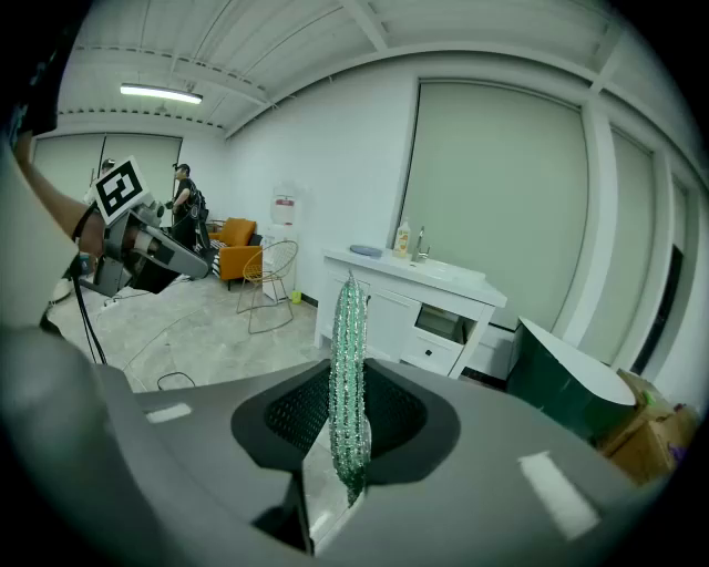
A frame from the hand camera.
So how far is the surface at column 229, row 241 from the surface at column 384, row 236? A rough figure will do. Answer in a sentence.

I'd say 2.6m.

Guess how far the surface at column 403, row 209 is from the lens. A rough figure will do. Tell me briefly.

Roughly 1.3m.

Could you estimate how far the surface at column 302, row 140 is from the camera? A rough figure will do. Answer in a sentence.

The camera is 1.5m from the surface at column 302, row 140.

